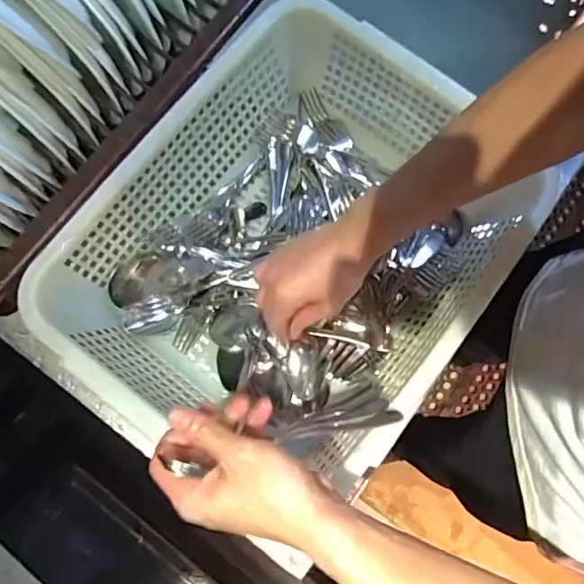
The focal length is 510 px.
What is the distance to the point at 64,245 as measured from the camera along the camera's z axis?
48.4cm

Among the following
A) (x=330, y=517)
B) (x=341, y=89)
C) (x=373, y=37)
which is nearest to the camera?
(x=330, y=517)

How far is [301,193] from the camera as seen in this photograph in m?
0.575

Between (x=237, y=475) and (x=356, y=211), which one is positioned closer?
(x=237, y=475)

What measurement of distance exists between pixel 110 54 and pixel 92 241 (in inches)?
7.01

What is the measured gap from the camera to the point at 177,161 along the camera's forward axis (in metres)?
0.538

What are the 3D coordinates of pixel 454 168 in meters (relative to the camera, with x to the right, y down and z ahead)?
(0.123, -0.093, 0.375)

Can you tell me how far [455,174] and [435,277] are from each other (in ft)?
0.635

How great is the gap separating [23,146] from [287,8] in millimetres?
286

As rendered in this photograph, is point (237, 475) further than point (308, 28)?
No

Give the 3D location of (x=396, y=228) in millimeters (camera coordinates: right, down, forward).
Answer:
(88, -54, 419)

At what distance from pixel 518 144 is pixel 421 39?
650mm

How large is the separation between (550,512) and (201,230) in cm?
44.4

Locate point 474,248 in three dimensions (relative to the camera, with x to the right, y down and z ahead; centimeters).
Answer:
(19.7, -4.8, 53.6)

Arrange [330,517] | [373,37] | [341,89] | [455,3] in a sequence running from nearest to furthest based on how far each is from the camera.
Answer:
[330,517] → [373,37] → [341,89] → [455,3]

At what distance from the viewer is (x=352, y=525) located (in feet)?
1.039

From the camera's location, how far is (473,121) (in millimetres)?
354

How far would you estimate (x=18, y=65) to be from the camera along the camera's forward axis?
1.438 ft

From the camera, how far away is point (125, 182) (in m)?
0.496

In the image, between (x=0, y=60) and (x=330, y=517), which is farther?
(x=0, y=60)

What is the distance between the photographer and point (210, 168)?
58.1 cm

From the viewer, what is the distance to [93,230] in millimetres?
500

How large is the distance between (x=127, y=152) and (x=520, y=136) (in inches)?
13.49
